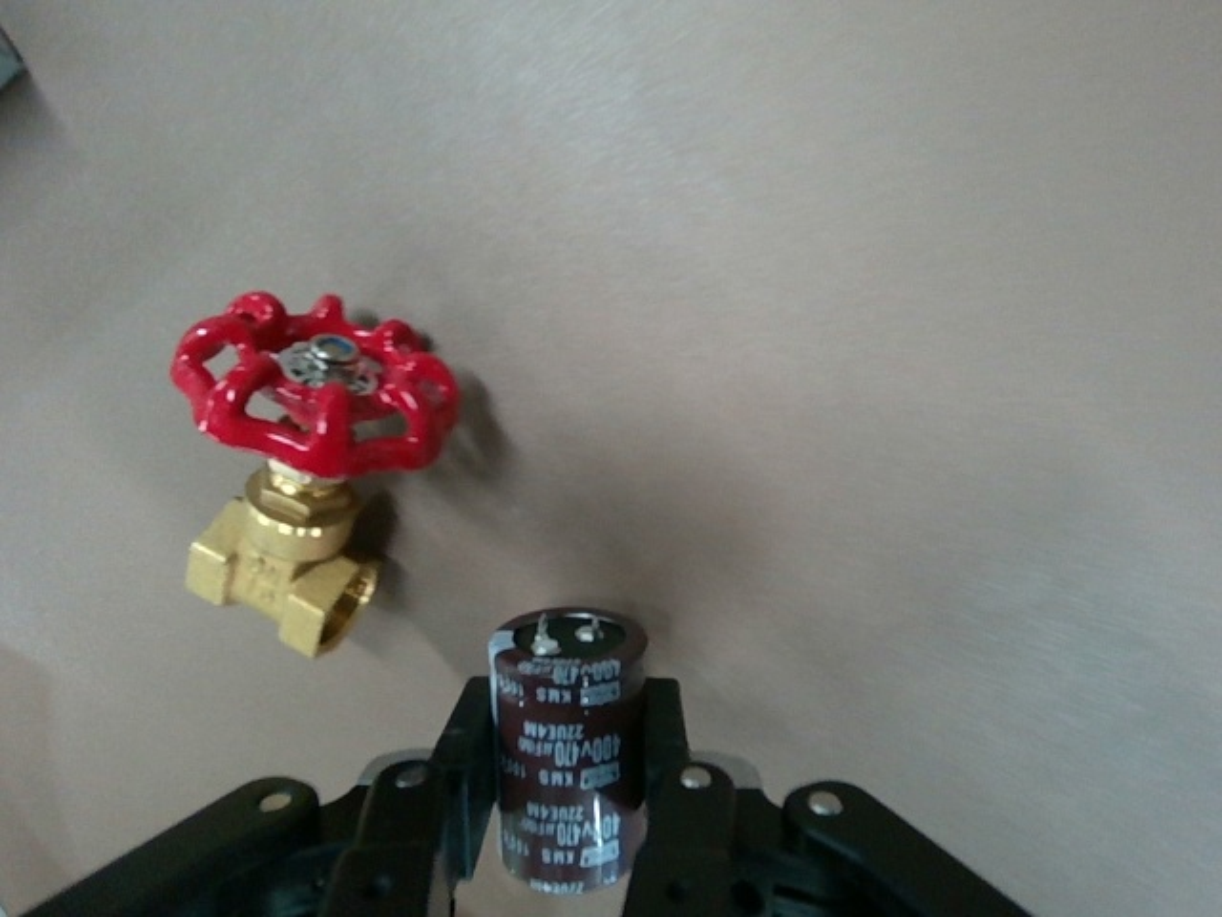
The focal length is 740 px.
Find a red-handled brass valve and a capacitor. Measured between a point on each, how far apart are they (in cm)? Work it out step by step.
Red-handled brass valve: at (340, 377), depth ≈ 13.8 cm
Capacitor: at (566, 663), depth ≈ 13.3 cm
Offset across the image ≈ 6.7 cm
Depth offset = 13.8 - 13.3 = 0.5 cm
Distance = √(offset across the image² + depth offset²) = √(6.7² + 0.5²) = 6.7 cm
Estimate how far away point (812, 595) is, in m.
0.162
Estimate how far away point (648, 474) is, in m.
0.163
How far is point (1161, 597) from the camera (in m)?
0.151
